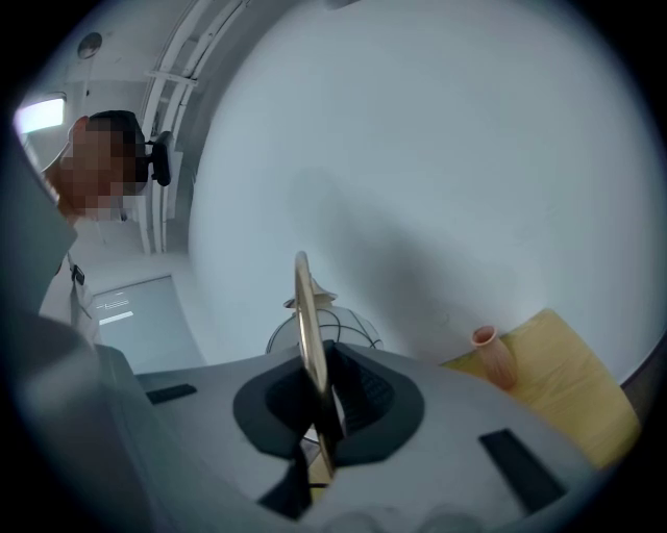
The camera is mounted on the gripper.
Input: Does the spot at pixel 228,220 fall at a range of less than 53 centimeters from the camera?
Output: No
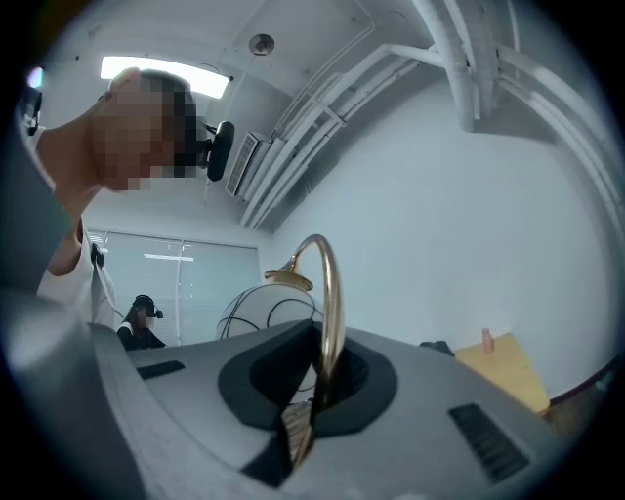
Input: Does the spot at pixel 287,144 fall at a range of less than 200 centimeters from the camera?
Output: Yes
